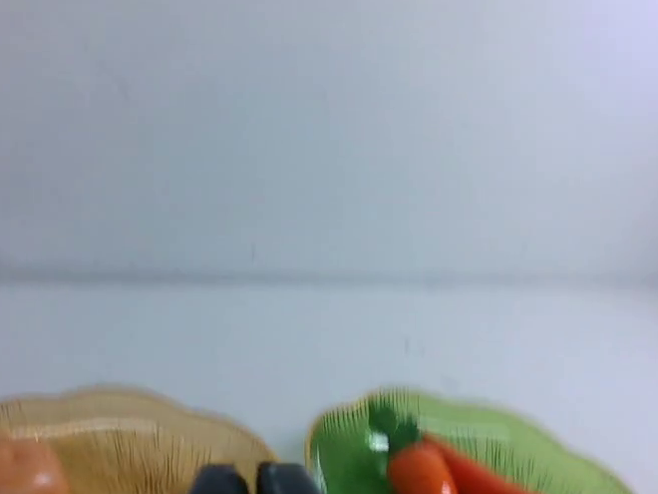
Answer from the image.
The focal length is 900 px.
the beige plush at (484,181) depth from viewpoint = Beige plush not visible
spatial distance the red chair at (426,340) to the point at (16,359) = No red chair in this image
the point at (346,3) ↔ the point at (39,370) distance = 44.3 cm
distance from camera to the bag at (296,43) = No bag visible
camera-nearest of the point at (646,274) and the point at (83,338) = The point at (83,338)
